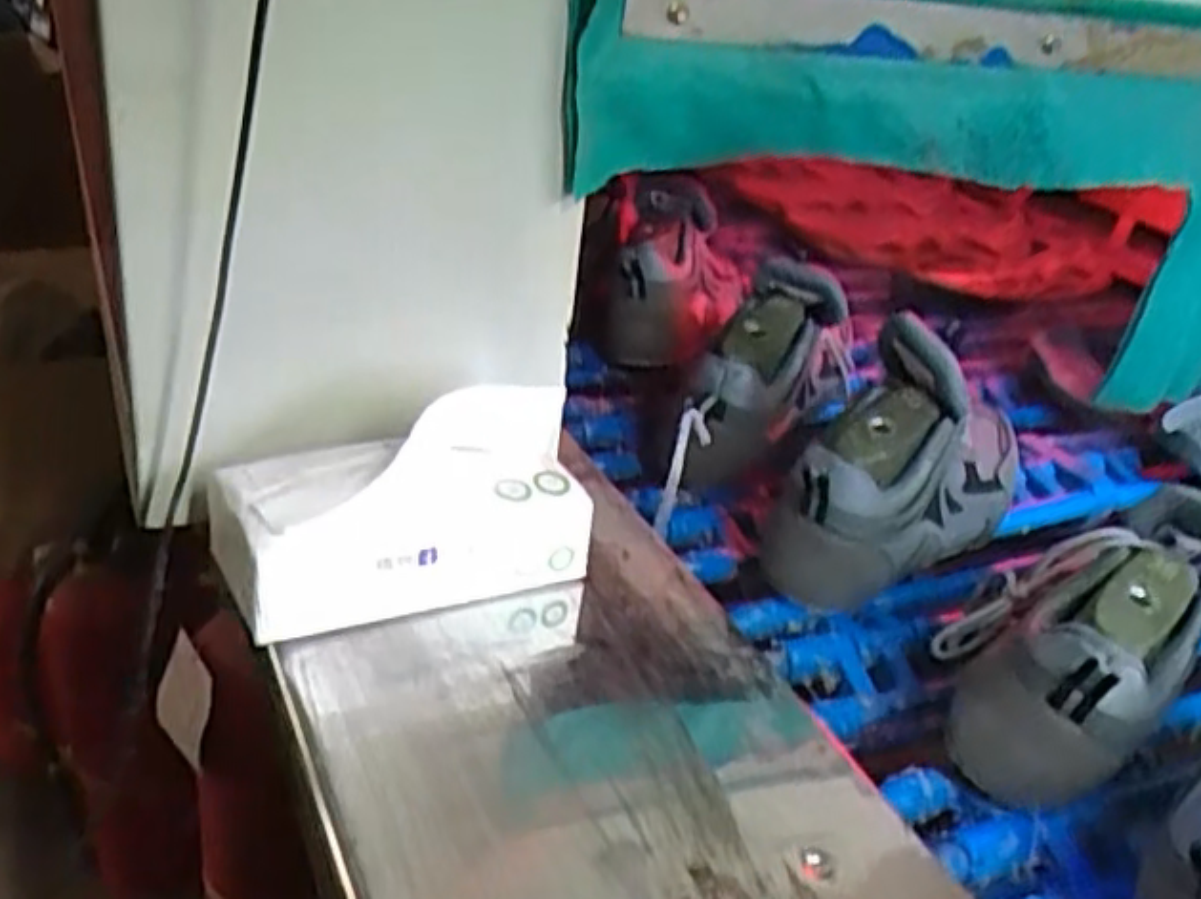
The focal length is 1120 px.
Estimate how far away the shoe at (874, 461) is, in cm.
69.7
